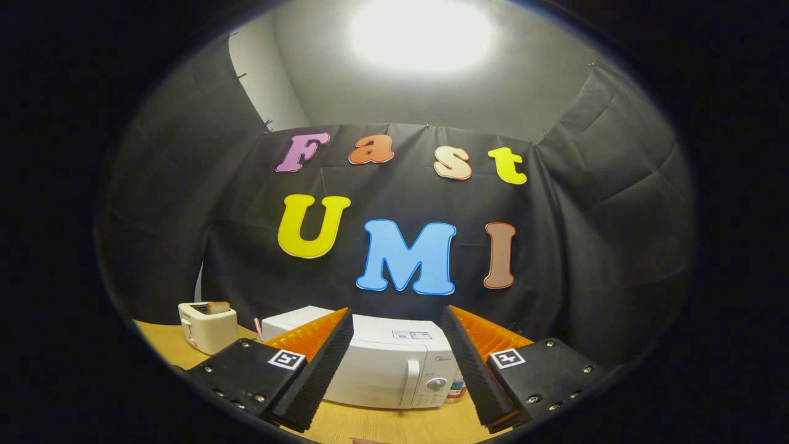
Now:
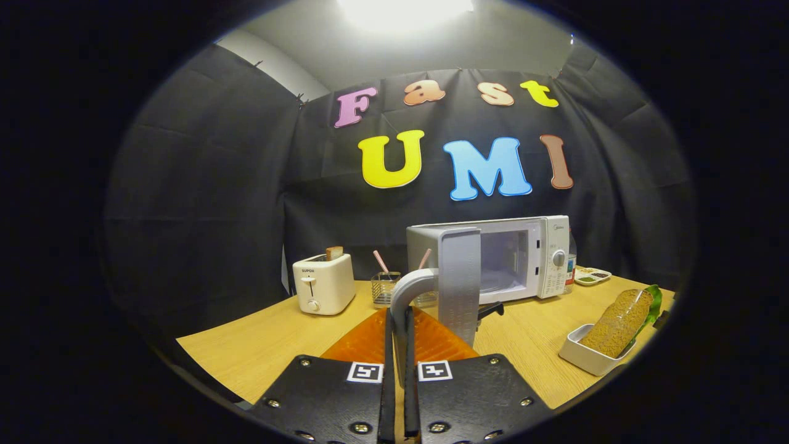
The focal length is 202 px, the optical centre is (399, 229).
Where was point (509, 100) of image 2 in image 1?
[465, 172]
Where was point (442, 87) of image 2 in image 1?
[394, 147]
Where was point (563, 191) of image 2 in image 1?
[498, 290]
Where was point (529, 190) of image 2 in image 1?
[450, 290]
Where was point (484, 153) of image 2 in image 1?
[408, 240]
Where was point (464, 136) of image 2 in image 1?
[394, 214]
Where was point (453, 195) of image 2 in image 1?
[360, 282]
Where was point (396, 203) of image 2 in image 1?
[301, 273]
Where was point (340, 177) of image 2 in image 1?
[257, 229]
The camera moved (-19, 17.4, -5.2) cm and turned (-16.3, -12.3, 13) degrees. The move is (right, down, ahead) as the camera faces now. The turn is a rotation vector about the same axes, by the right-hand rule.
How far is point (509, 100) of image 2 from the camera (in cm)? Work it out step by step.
In image 1: (465, 172)
Lens distortion: too large to triangulate
Depth ≈ 71.6 cm
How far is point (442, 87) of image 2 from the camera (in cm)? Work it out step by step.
In image 1: (394, 147)
Lens distortion: too large to triangulate
Depth ≈ 81.3 cm
